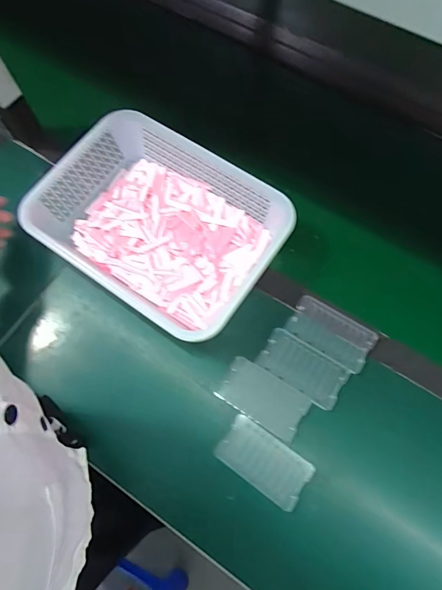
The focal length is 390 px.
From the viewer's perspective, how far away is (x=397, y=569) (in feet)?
1.641

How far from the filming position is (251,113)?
689 mm

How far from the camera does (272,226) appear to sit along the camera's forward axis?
602 millimetres

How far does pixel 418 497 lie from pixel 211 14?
2.901 feet

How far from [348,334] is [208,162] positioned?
326 mm

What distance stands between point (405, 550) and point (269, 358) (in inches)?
11.93

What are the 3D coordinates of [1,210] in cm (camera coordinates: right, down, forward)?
(-33.3, -12.9, 59.9)

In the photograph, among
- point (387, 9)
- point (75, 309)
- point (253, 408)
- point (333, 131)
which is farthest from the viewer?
point (333, 131)

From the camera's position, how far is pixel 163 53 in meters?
0.731

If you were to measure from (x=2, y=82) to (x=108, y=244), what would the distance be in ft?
0.884

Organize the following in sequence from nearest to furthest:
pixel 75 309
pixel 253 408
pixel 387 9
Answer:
pixel 387 9 < pixel 253 408 < pixel 75 309

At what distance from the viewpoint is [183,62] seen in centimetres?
73.6

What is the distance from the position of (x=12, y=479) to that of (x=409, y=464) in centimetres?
50.0

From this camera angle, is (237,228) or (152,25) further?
(152,25)

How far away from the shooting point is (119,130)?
0.609 meters

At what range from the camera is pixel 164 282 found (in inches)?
23.20

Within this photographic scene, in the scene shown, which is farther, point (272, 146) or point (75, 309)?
point (272, 146)

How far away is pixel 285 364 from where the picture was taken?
548mm

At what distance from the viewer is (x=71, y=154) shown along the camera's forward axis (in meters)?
0.579

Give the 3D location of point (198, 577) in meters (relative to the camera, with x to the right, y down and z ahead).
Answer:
(-0.058, 0.716, 0.996)

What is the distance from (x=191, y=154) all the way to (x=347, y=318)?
0.338 m

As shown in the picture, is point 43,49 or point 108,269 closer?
point 108,269

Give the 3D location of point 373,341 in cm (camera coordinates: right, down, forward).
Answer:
(21.8, 6.6, 55.5)
